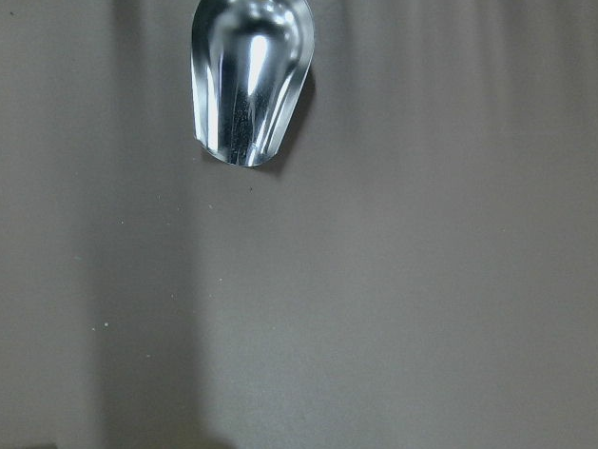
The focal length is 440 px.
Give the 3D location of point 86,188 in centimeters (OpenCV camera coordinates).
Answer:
(-18.0, -3.0, 37.3)

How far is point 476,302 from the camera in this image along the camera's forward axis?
0.387 metres

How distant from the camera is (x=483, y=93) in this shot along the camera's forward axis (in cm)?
39.0

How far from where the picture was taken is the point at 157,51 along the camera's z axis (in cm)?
37.8

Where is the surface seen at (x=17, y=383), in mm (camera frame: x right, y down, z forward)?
(-235, 133, 367)

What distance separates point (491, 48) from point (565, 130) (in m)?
0.100

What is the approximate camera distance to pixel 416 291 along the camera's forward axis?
38.4 cm

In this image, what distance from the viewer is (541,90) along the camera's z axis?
39.3 cm

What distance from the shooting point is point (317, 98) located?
1.258 feet

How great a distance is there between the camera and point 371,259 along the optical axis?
1.256 feet

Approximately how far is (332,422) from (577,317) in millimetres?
237

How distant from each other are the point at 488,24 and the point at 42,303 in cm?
45.7

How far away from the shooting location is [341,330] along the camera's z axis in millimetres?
381

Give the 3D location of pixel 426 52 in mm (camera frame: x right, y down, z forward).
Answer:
(113, -152, 388)

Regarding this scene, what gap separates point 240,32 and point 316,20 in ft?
0.242

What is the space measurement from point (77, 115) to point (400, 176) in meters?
0.282

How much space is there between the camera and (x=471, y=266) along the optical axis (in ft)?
1.269

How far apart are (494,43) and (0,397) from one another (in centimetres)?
52.4
